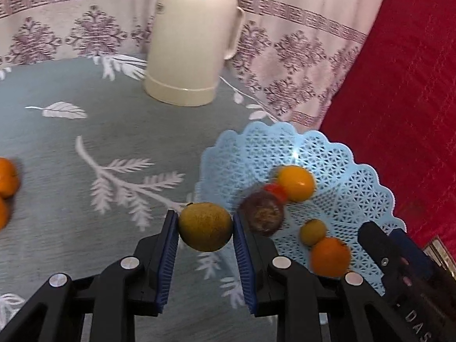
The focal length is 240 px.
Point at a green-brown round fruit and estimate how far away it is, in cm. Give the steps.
Location: (204, 224)
Endpoints: (205, 202), (205, 252)
Size in pixels = 252 − 202 = 50 px
Actual size ≈ 2.5 cm
Depth = focal length × actual size ÷ size in pixels = 240 × 2.5 ÷ 50 = 12.0 cm
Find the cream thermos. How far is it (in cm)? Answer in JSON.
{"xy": [195, 27], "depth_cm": 29.1}
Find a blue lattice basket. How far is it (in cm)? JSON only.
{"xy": [343, 152], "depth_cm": 25.3}
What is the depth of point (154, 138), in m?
0.285
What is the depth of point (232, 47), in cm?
39.7
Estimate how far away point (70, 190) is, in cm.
20.6
